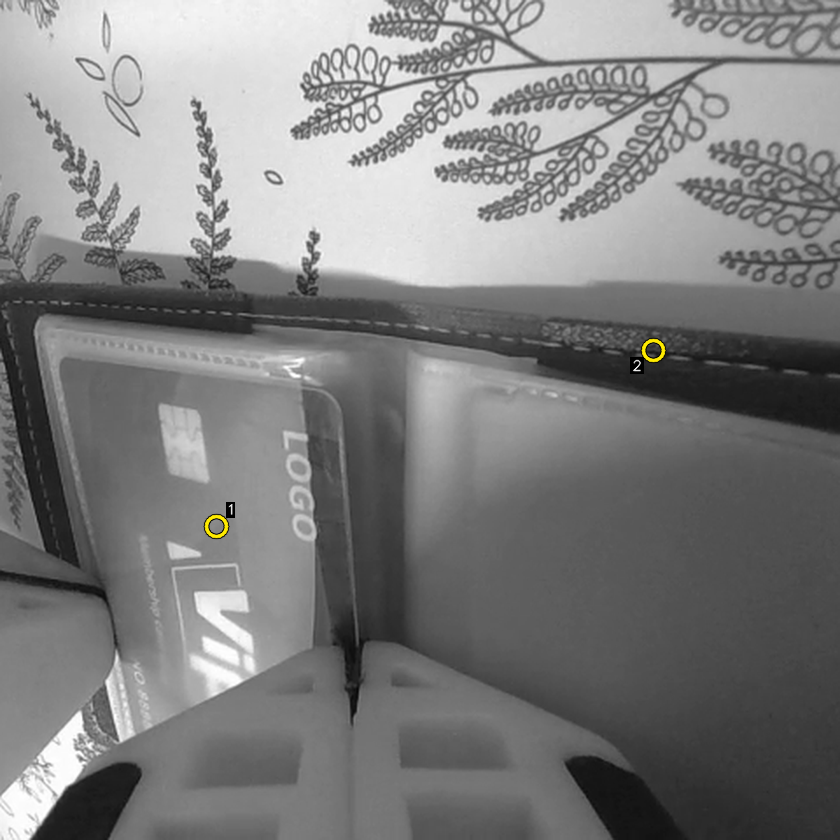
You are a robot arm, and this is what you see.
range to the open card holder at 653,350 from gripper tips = 6 centimeters.
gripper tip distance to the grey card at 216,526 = 3 centimeters.
